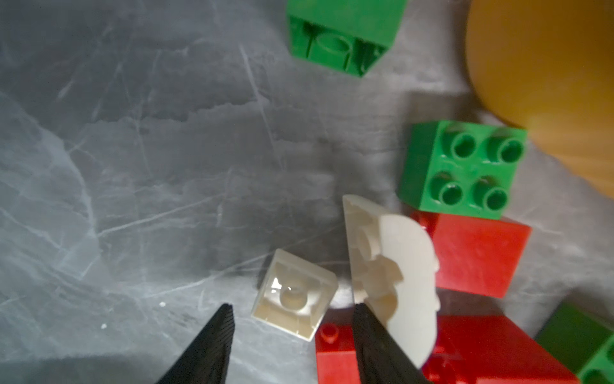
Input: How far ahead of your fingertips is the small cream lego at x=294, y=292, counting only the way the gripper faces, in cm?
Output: That'd be 1.3 centimeters.
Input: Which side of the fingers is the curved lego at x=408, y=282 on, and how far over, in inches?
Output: I'd say 1.5 inches to the right.
